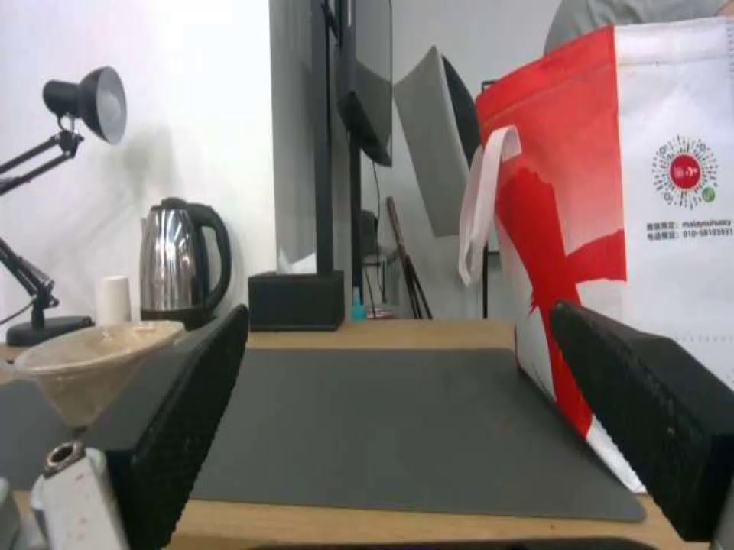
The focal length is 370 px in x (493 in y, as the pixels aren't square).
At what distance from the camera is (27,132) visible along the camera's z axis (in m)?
1.02

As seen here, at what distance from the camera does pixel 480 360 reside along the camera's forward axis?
62.4 cm

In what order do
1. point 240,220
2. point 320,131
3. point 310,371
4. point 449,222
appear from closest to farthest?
point 310,371, point 240,220, point 320,131, point 449,222

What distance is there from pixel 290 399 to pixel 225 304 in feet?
1.85

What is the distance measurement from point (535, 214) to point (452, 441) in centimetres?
18.7

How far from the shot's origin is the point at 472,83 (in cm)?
285.4

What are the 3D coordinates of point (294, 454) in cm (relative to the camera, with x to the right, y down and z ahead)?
(-7.4, 13.0, 36.9)

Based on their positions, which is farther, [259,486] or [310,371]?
[310,371]

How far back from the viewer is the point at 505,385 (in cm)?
51.7

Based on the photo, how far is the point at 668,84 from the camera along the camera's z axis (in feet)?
0.97

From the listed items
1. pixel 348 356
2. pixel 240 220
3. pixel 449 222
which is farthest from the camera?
pixel 449 222

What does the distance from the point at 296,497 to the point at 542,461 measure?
0.727ft

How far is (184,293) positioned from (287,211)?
307 millimetres

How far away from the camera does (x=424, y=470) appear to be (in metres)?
0.34

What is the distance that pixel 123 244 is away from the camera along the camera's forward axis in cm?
101.1

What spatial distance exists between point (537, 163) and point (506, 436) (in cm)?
20.8

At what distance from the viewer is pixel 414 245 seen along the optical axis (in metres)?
3.39

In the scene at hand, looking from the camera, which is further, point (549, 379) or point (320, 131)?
point (320, 131)

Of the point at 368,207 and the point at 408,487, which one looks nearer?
the point at 408,487

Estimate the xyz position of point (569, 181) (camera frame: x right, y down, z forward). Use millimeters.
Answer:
(174, -64, 323)

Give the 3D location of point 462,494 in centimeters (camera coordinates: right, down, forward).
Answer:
(7.5, 13.1, 30.2)

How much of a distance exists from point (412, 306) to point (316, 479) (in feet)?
9.28

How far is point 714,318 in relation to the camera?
282mm
